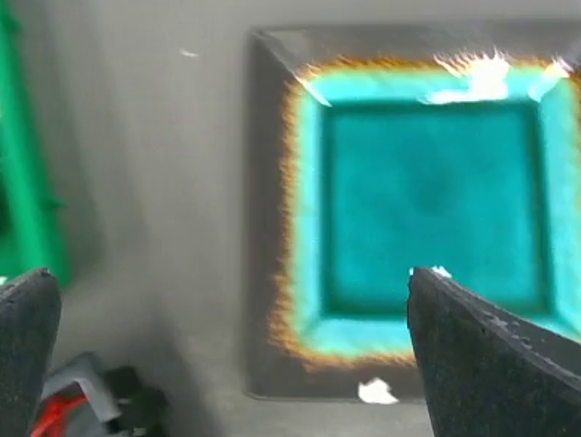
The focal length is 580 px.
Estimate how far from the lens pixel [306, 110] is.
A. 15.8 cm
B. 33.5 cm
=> B
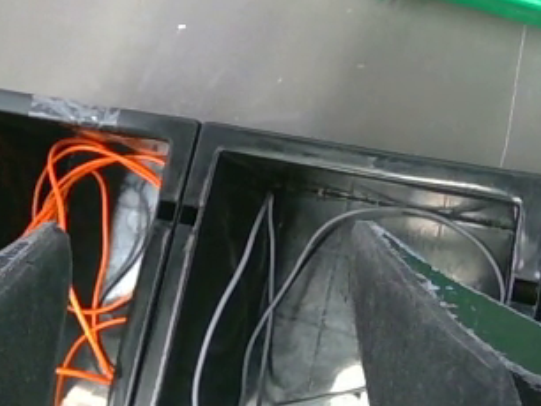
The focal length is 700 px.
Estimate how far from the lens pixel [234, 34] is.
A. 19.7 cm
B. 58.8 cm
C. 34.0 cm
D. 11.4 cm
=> C
